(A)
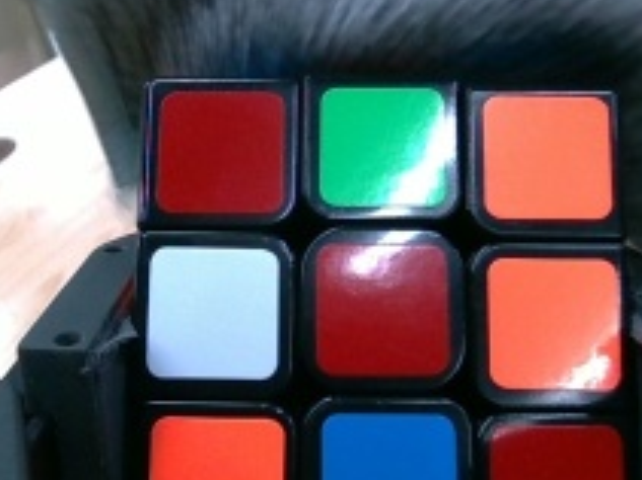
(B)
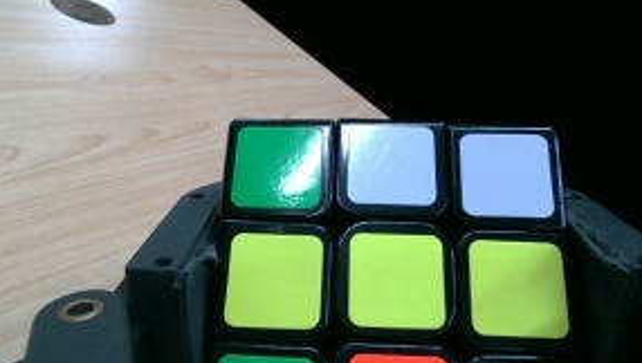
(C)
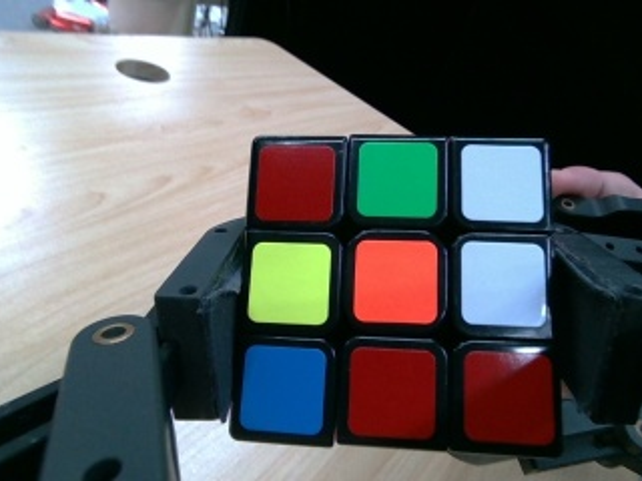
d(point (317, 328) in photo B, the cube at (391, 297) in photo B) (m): 0.014
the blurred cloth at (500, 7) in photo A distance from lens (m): 0.096
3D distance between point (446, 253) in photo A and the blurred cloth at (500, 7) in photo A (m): 0.038
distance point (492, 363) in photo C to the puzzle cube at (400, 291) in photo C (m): 0.022
